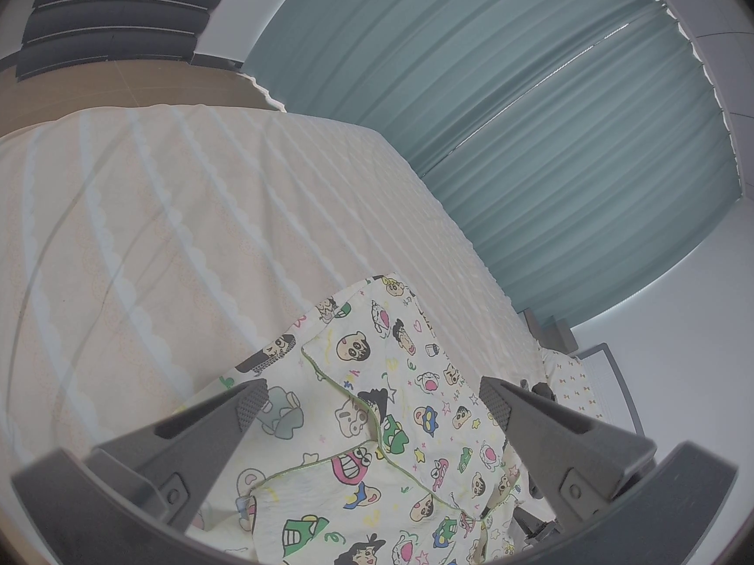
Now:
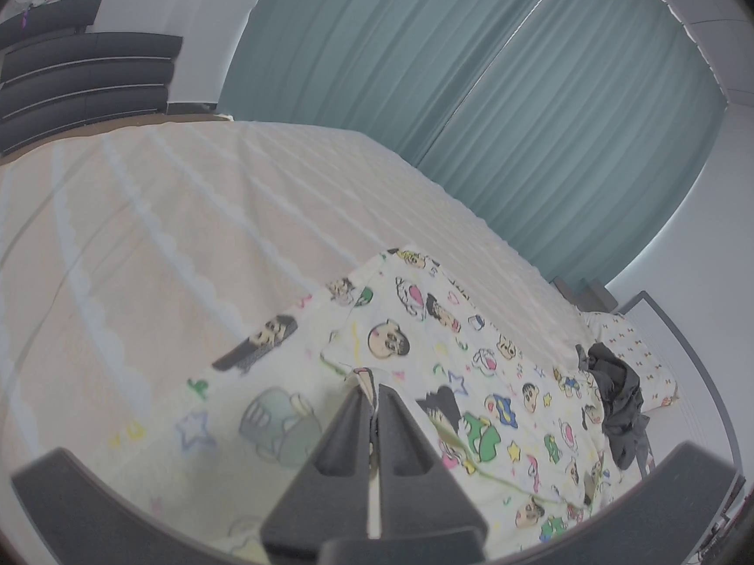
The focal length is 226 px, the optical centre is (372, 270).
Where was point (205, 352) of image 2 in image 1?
[231, 357]
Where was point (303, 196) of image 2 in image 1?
[312, 215]
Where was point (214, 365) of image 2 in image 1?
[237, 368]
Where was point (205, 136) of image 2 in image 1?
[230, 131]
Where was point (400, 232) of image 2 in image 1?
[389, 256]
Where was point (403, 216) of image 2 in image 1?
[395, 240]
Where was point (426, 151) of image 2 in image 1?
[435, 164]
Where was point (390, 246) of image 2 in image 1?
[377, 272]
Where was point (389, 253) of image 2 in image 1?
[374, 278]
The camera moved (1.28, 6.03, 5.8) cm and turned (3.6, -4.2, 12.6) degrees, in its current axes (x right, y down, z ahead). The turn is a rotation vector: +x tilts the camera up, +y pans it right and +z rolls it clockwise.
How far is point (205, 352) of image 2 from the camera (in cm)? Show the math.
Match in image 1: (231, 357)
Lens distortion: too large to triangulate
Depth: about 11.7 cm
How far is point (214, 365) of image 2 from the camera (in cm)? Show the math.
Match in image 1: (237, 368)
Lens distortion: too large to triangulate
Depth: about 11.4 cm
